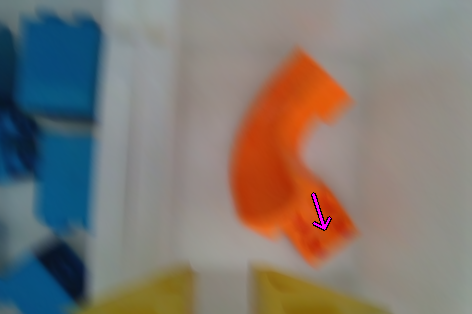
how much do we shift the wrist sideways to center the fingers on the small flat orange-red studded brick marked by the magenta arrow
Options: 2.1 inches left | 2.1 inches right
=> 2.1 inches right
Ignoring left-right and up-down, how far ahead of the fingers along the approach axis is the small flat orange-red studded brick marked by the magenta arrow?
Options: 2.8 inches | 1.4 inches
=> 2.8 inches
